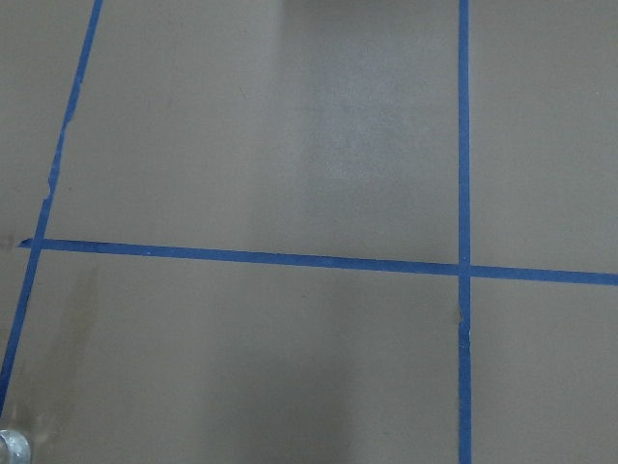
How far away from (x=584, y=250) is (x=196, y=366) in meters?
0.354

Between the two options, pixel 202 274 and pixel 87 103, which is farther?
pixel 87 103

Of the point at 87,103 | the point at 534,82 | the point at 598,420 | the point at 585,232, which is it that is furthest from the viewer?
the point at 87,103

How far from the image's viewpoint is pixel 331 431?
0.368m

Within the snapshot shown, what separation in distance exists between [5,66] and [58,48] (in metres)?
0.062

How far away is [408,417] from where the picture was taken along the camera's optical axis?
1.202 feet

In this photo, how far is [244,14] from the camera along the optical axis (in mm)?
481

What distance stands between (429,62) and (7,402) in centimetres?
50.8

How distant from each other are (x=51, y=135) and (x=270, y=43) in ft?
0.809

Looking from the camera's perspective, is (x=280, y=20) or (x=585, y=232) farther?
(x=280, y=20)

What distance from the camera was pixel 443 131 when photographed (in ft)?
1.405

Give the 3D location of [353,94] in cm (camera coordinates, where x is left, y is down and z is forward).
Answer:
(-4.4, -13.6, 44.6)

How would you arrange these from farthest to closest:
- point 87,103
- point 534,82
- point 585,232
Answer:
1. point 87,103
2. point 534,82
3. point 585,232

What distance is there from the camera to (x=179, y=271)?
41.3 cm

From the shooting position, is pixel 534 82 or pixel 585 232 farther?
pixel 534 82

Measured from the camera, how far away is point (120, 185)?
44.1 cm

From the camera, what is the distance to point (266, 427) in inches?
14.68

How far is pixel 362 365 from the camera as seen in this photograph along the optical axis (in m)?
0.380

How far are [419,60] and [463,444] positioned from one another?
355 mm

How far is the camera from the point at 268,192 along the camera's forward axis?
1.399 feet

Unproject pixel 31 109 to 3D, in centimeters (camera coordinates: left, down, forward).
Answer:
(29.5, -12.8, 47.1)

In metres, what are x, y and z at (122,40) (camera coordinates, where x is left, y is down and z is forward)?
(0.204, -0.207, 0.485)

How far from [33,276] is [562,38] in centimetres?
56.6
